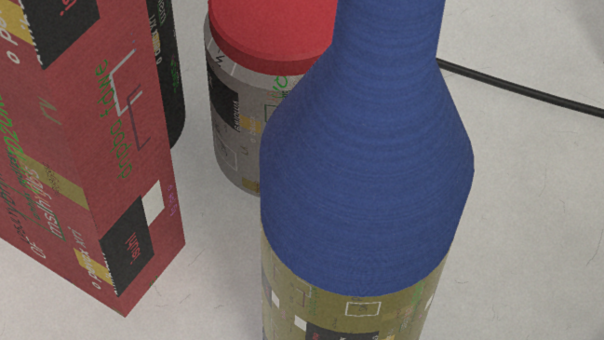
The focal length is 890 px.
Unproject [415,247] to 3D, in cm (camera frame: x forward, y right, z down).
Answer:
(29.7, 3.8, 2.6)

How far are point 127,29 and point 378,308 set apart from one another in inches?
5.61

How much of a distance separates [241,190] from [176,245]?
0.184 ft

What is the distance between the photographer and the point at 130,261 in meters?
0.445

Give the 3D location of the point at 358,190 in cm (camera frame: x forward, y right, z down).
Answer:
(27.9, 1.8, 0.6)

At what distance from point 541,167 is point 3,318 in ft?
1.056

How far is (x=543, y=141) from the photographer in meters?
0.549

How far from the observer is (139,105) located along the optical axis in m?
0.376

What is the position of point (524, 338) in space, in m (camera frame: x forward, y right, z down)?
(0.475, 0.120, 0.091)

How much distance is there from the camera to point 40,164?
376mm

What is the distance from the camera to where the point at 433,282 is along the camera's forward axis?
0.341 metres

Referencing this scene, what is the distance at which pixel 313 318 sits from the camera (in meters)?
0.345

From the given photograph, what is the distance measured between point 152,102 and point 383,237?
14.2 cm

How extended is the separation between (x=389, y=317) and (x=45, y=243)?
0.670 ft

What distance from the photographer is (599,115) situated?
0.557m

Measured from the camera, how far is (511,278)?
495 millimetres

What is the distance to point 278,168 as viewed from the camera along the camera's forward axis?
296 millimetres
